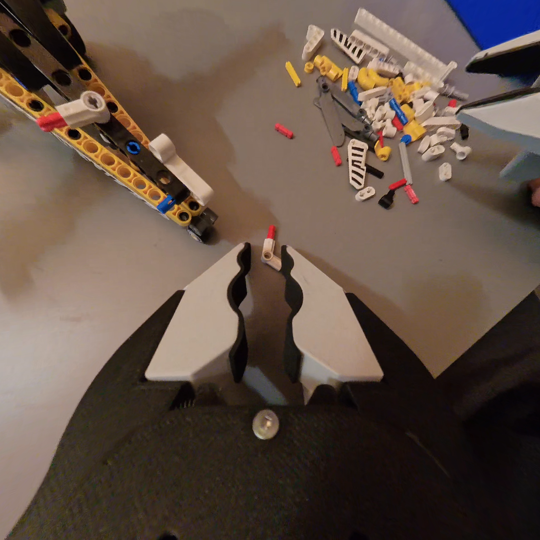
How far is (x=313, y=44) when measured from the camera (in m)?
0.196

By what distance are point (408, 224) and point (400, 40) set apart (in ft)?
0.603

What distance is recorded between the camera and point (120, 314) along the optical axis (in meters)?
0.135

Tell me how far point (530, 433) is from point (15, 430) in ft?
1.029

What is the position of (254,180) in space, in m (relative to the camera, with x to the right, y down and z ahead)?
(-0.012, -0.067, 0.168)

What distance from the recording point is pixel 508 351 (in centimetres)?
16.9

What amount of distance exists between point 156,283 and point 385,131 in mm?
211

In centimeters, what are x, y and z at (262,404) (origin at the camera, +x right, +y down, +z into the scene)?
(-0.4, 7.9, 13.4)

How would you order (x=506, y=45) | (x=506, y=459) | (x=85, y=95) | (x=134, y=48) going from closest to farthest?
1. (x=85, y=95)
2. (x=506, y=45)
3. (x=506, y=459)
4. (x=134, y=48)

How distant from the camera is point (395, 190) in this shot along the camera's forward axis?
0.181 metres

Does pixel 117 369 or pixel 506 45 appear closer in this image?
pixel 117 369

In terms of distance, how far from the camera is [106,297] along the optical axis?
0.448 ft

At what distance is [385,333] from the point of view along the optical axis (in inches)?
3.02

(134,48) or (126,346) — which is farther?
(134,48)

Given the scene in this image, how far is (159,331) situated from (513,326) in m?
0.245

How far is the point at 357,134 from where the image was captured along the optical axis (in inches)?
7.34

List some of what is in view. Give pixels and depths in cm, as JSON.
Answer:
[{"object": "bench", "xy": [292, 204], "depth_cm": 16.7}]

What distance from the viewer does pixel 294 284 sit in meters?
0.102
